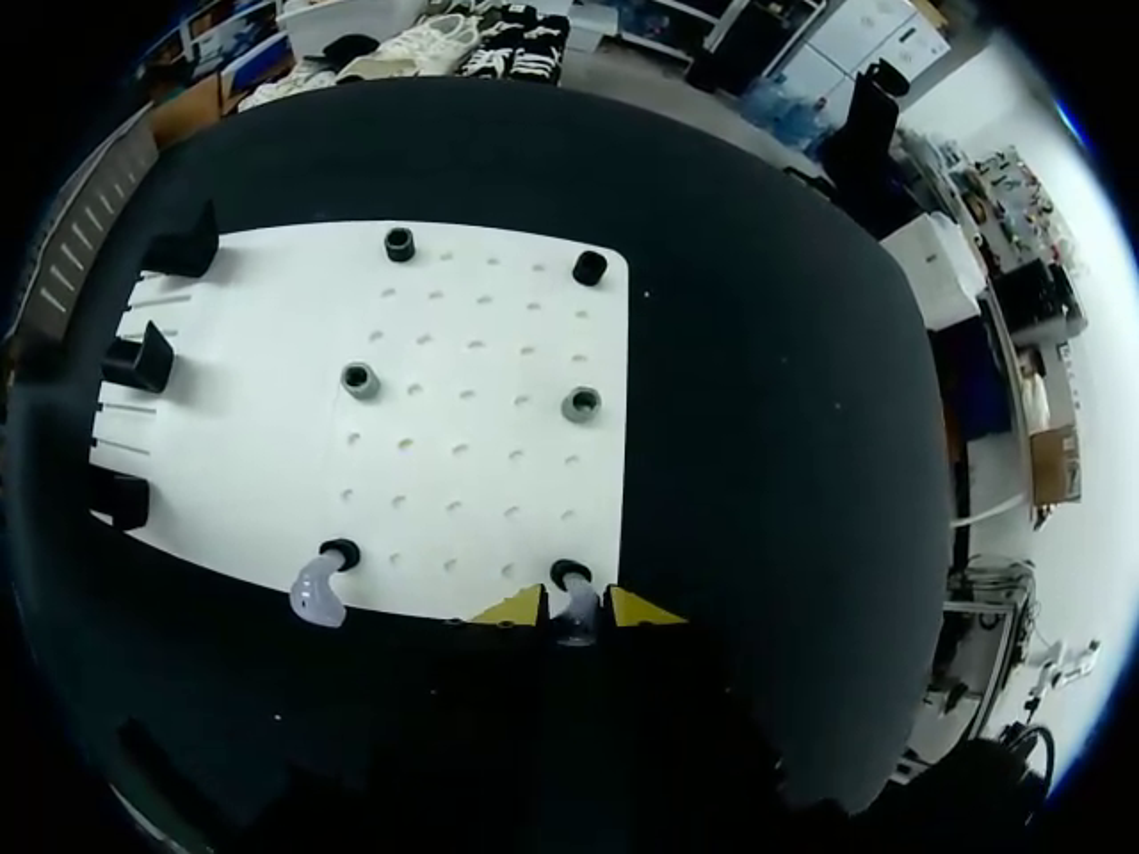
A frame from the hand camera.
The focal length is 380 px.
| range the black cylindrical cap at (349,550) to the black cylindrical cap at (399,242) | 5 in. |
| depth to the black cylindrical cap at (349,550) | 4 in. |
